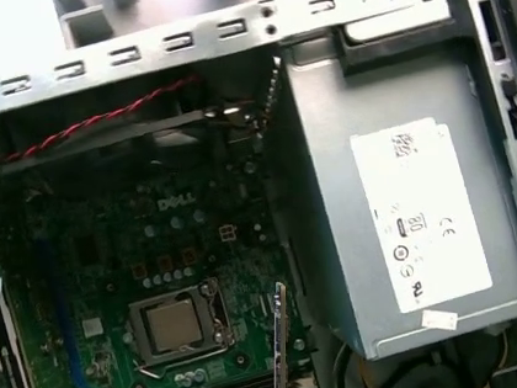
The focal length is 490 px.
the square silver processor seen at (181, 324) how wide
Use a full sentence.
To grasp the square silver processor seen at (181, 324), the gripper must open about 6.6 cm.
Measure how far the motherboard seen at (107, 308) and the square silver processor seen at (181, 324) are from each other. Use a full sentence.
The Euclidean distance from the motherboard seen at (107, 308) to the square silver processor seen at (181, 324) measures 5.4 cm.
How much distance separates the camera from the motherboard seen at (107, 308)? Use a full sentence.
In this image, the depth of the motherboard seen at (107, 308) is roughly 34.5 cm.
